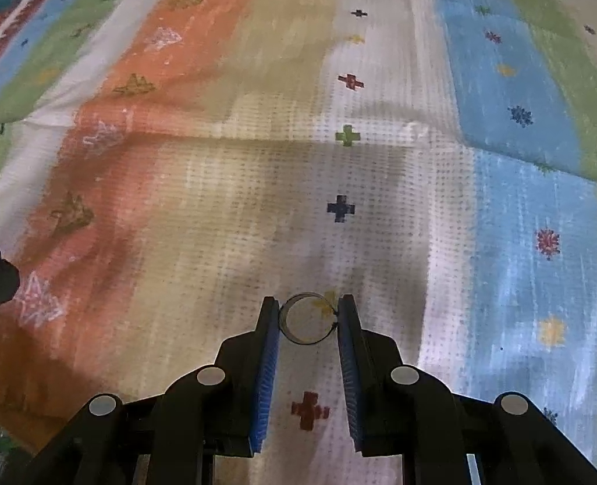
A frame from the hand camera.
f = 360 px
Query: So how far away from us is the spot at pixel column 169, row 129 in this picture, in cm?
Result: About 24.6 cm.
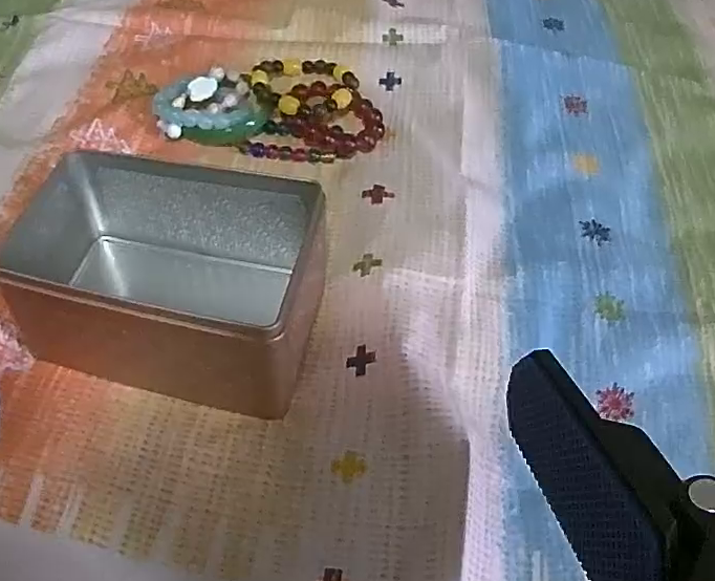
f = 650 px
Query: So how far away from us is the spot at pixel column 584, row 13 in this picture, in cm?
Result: About 52.8 cm.
